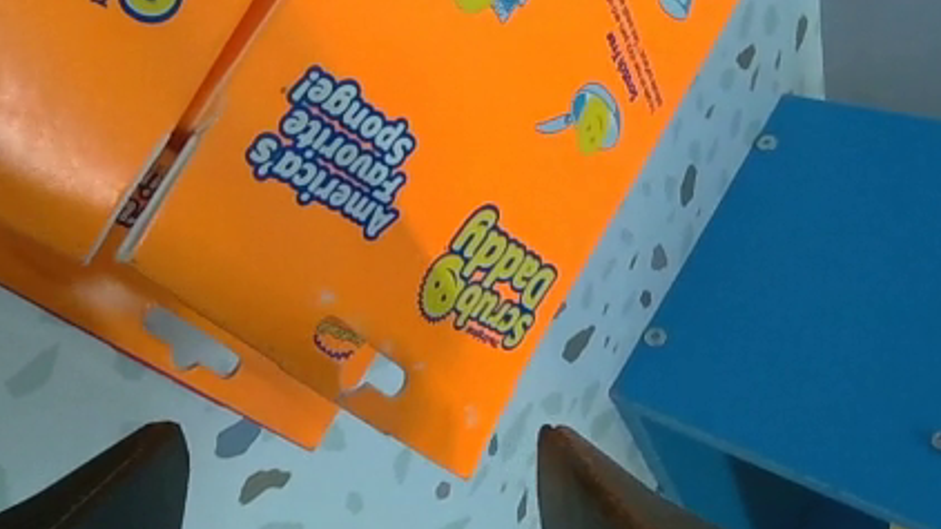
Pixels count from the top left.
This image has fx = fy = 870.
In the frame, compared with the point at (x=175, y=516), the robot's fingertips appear higher.
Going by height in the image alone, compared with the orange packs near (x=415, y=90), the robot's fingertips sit lower.
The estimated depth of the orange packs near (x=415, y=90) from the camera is 5.2 in.
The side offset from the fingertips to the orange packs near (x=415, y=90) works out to 0.4 in to the right.
